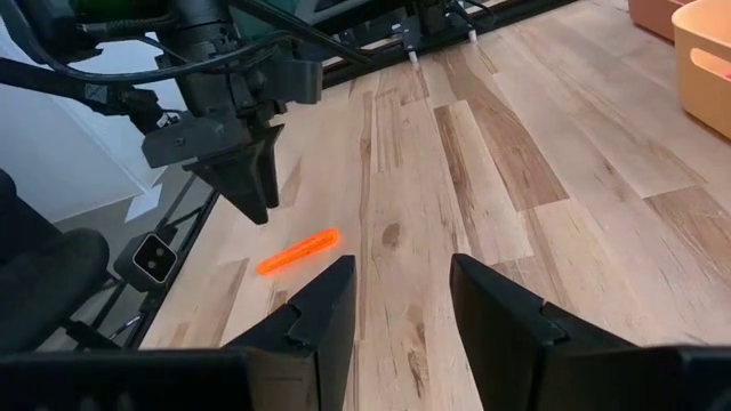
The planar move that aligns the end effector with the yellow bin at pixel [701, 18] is 26.6 cm to the right and 9.4 cm up.
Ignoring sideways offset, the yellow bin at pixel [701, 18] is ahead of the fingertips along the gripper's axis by 24.9 cm.
